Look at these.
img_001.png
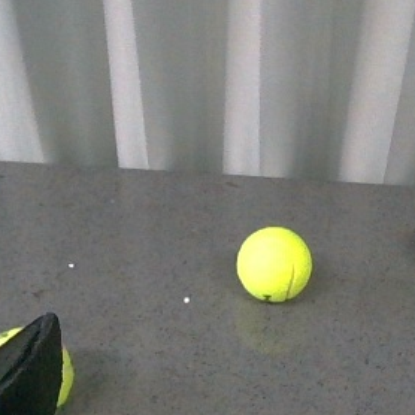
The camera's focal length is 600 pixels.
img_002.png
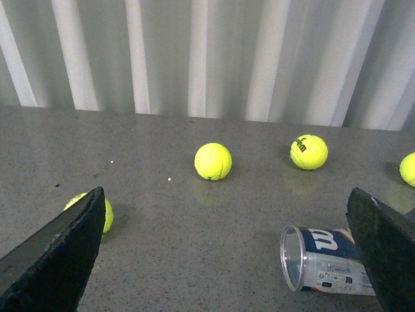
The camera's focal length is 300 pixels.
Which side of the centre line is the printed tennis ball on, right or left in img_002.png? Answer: Right
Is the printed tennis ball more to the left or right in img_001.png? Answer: Right
